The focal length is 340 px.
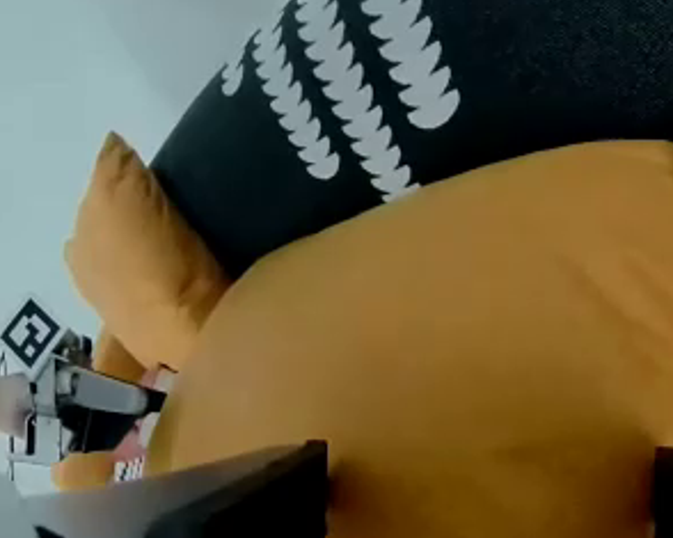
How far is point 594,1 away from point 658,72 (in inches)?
2.32

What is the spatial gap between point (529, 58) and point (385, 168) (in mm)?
153

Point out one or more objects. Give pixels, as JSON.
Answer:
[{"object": "pillow", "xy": [472, 381]}]

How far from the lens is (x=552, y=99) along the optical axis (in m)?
0.182

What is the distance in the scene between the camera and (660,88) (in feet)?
0.435

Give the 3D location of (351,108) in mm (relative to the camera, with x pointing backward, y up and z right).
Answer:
(-287, 135, 7)

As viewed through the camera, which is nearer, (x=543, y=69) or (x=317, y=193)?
(x=543, y=69)

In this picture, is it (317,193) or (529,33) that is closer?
(529,33)

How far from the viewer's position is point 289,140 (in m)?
0.355

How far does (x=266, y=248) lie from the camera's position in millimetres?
509

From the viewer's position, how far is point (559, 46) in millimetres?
161

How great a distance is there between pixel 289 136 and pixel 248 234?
19.5 cm

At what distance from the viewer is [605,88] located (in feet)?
0.511

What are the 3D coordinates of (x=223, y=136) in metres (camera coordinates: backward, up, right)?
(-0.415, 0.151, -0.138)

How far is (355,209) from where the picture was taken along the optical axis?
1.179 feet

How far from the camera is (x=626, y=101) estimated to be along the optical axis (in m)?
0.151

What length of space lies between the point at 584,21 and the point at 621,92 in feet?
0.166

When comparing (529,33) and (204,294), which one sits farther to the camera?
(204,294)
